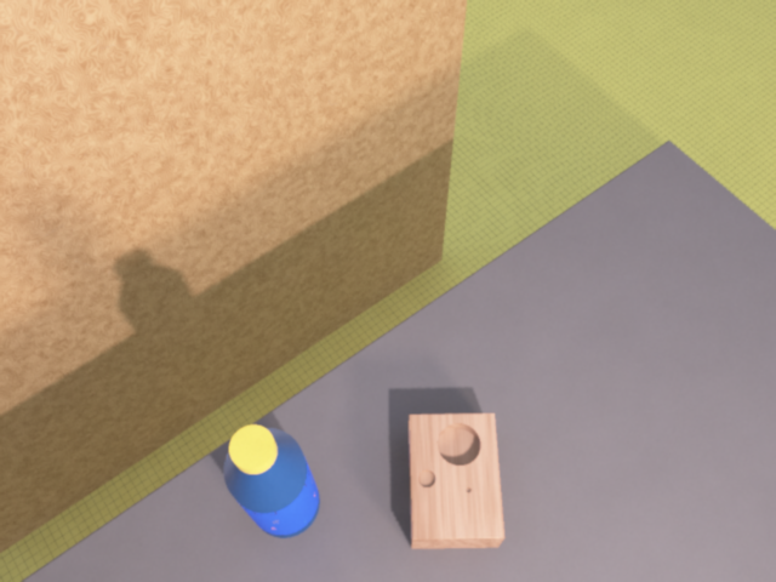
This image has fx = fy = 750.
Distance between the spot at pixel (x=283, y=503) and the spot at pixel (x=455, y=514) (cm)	14.4
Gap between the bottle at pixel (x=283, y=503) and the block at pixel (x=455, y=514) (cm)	7.8
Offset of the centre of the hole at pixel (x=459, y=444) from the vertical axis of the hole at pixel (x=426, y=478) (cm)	4.0
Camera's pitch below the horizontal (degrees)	62
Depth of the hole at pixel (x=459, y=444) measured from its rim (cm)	1.4
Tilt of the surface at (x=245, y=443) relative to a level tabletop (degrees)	0
